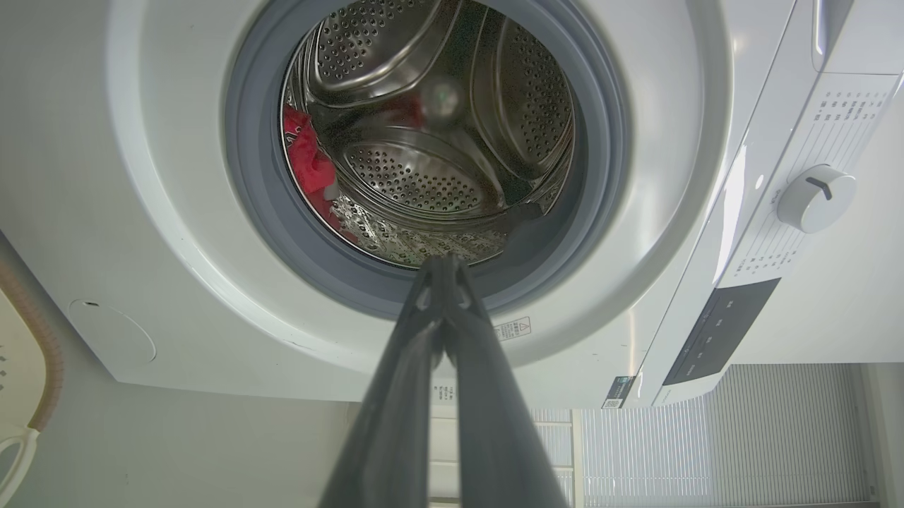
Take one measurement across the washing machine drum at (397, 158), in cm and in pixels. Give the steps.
Actual size ≈ 33.8 cm
Opposite edges: (227, 158), (623, 158)
Size in the image = 623 - 227 = 396 px
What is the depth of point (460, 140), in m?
0.69
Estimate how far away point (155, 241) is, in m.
0.33
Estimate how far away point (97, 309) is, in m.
0.39
